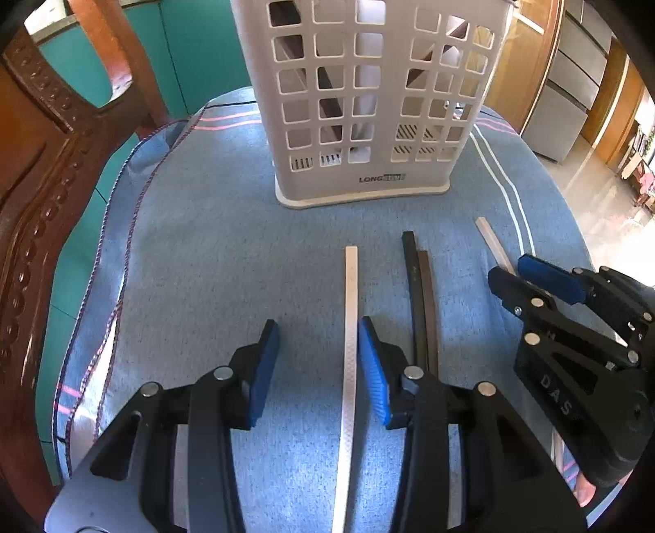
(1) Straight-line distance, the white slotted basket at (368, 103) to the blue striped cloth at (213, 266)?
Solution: My estimate is 12.4cm.
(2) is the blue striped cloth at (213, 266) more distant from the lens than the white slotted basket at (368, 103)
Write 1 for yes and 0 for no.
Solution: 1
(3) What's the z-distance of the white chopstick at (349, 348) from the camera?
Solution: 12.0cm.
